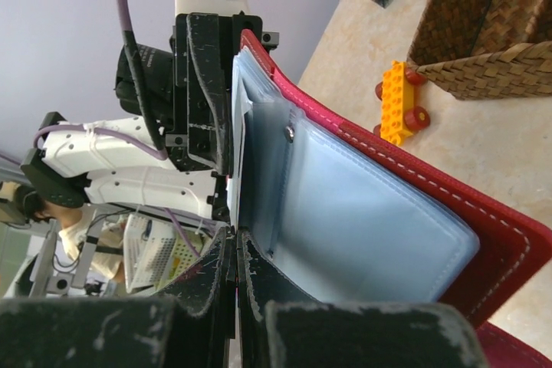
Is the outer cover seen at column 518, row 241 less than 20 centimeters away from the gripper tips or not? yes
